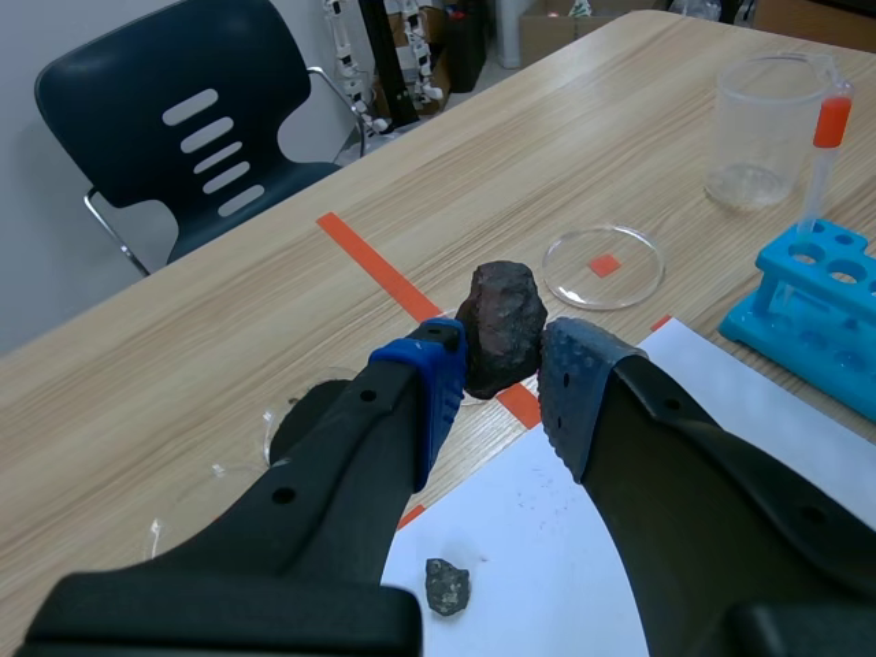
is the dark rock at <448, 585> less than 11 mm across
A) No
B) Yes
A
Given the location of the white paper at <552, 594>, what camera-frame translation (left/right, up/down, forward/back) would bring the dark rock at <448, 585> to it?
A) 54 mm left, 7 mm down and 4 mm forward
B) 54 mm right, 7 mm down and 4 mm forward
B
